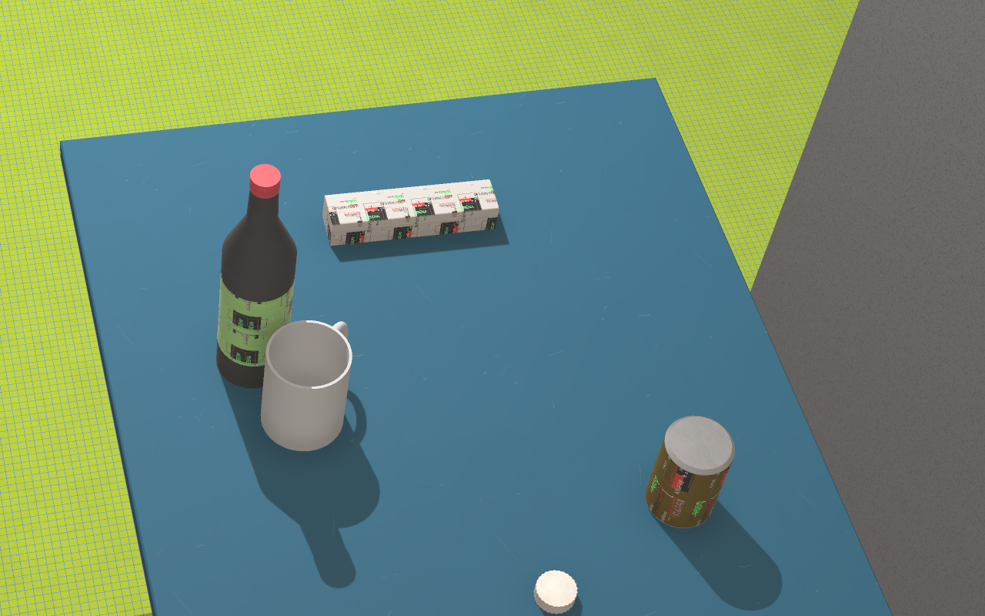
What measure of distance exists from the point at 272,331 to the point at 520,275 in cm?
34.8

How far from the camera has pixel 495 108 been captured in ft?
8.255

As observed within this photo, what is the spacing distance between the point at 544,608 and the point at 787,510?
0.999 feet

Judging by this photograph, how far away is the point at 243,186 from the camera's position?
238.1cm

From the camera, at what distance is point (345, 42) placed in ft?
11.197

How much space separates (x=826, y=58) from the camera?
139.77 inches

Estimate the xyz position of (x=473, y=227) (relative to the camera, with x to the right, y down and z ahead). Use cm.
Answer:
(-2.2, -9.4, 238.1)

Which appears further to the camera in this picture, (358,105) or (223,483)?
(358,105)

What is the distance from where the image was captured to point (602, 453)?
2.215 meters

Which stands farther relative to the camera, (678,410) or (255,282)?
(678,410)

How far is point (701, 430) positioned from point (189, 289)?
59.5 cm

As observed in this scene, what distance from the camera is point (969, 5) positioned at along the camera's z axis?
2338 millimetres

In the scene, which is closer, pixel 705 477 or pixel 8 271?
pixel 705 477

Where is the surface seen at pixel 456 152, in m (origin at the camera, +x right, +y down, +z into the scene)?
(-0.043, -0.187, 2.461)

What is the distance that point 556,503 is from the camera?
7.107ft

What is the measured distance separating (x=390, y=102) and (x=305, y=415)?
4.289 feet

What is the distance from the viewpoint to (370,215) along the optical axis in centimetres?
233.0

